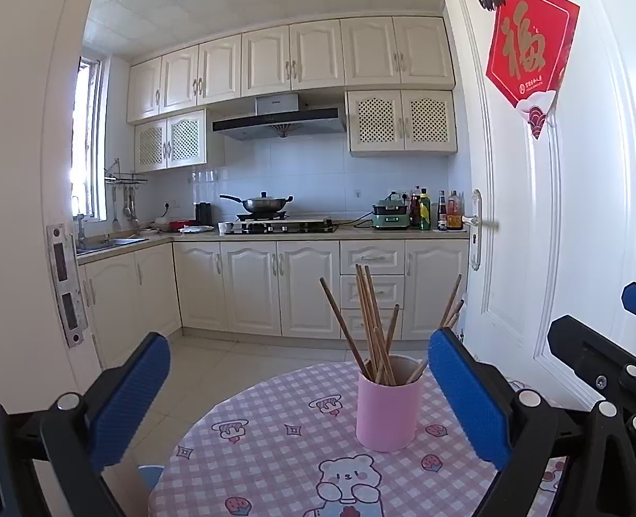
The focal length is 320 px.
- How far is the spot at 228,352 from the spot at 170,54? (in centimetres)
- I'd say 234.4 centimetres.
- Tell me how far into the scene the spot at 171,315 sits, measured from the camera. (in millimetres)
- It's 2136 millimetres away.
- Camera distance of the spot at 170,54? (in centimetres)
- Around 203.6 centimetres.
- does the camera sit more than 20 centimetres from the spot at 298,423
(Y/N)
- Y
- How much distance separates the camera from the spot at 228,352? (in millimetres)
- About 2054 millimetres.
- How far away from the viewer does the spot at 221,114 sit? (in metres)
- Estimated at 2.281 metres.
